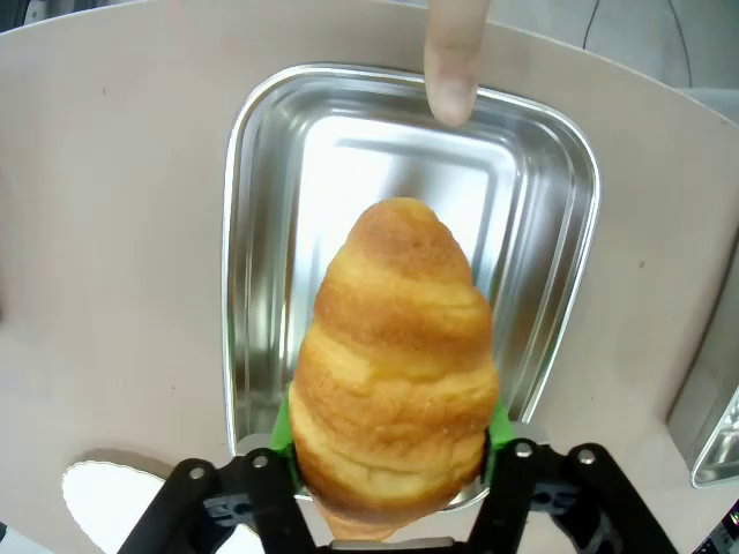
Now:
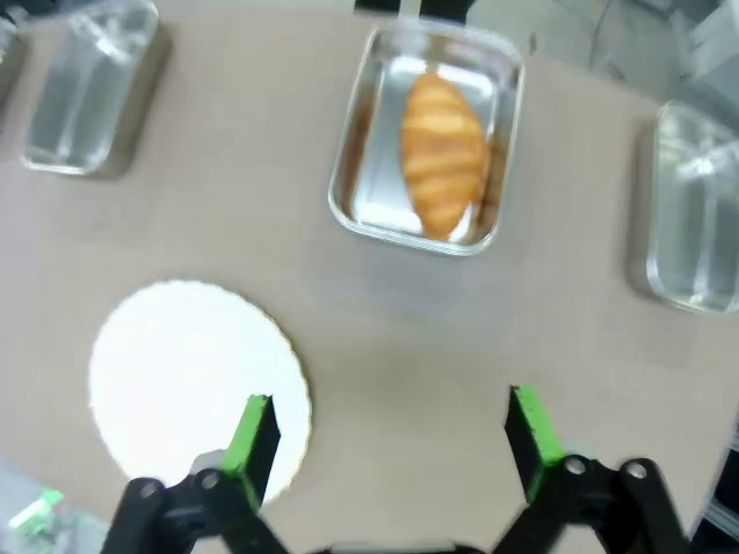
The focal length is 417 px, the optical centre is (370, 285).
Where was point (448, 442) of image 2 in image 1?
out of view
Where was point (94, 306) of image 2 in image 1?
[42, 453]
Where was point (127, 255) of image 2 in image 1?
[47, 416]
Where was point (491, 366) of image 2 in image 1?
hidden
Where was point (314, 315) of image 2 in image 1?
hidden
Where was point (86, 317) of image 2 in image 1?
[40, 461]
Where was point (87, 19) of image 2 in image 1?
out of view
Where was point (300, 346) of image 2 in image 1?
hidden
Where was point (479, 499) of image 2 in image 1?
out of view
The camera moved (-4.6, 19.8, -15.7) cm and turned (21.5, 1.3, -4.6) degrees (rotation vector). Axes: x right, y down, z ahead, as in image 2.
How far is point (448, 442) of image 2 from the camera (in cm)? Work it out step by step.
Match in image 1: out of view, so can't triangulate
Depth ≈ 34.3 cm
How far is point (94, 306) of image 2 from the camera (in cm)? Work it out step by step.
Match in image 1: (42, 453)
Lens distortion: too large to triangulate
Depth ≈ 35.4 cm
